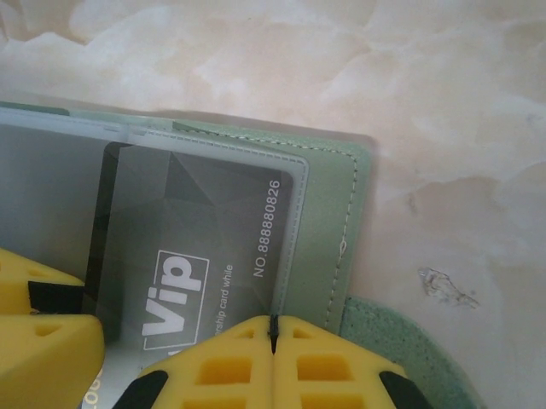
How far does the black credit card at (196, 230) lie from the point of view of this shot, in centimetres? 9.4 centimetres or so.
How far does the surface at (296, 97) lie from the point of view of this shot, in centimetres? 9.8 centimetres or so.
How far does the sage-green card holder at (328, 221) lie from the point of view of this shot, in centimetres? 9.1 centimetres or so.
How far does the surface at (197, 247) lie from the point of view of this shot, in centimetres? 9.4 centimetres or so.
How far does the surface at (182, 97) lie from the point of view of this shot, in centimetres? 10.6 centimetres or so.
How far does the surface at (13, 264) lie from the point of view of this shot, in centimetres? 9.5 centimetres or so.
